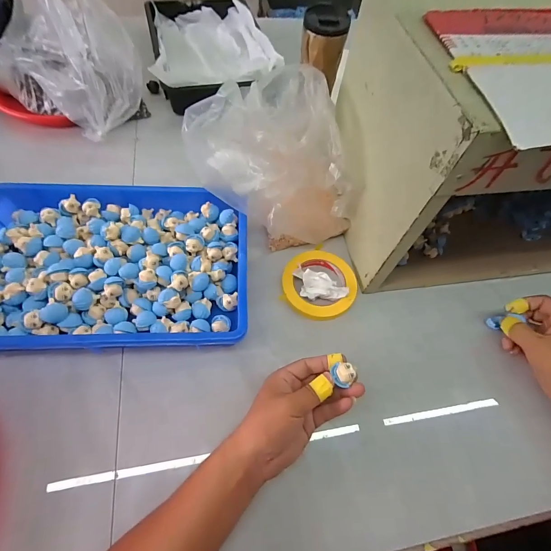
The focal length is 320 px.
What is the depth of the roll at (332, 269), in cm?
47.8
